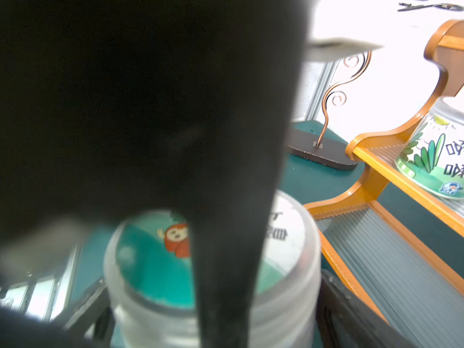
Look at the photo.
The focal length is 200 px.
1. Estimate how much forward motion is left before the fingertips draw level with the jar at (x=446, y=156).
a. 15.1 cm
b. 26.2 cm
a
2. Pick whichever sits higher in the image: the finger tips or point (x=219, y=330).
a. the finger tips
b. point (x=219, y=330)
a
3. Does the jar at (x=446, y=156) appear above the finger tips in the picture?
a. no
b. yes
b
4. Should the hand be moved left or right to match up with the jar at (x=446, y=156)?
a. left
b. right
b
